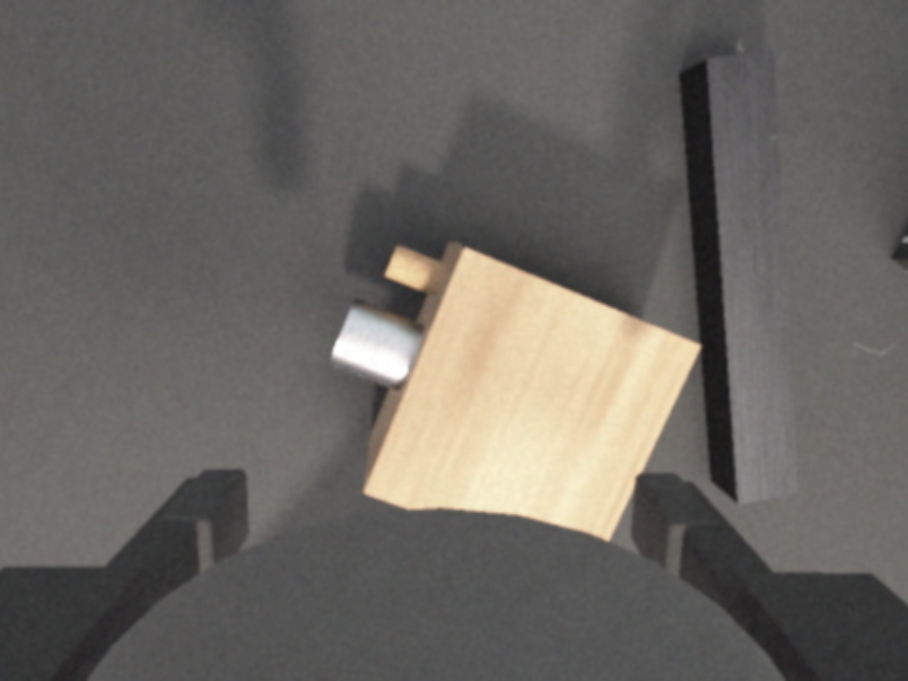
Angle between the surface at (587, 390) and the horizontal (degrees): 0
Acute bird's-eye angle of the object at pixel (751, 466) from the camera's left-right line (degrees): 82
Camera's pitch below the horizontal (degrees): 78
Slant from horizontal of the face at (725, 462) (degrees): 89
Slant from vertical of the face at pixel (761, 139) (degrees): 90
